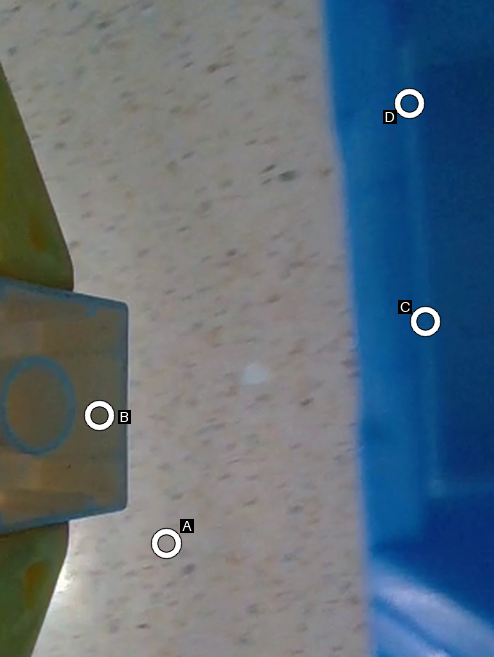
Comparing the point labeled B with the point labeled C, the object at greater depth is the point labeled C.
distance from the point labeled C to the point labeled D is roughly 6.4 cm
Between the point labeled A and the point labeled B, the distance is 14.5 cm.
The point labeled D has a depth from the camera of 19.3 cm.
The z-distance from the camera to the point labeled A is 21.9 cm.
